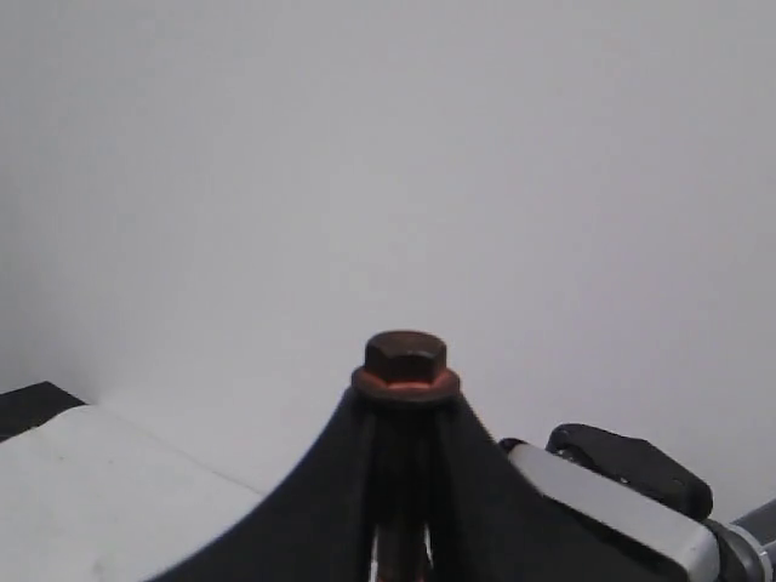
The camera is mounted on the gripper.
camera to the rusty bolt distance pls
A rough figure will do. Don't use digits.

Ten centimetres

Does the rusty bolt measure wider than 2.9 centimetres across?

No

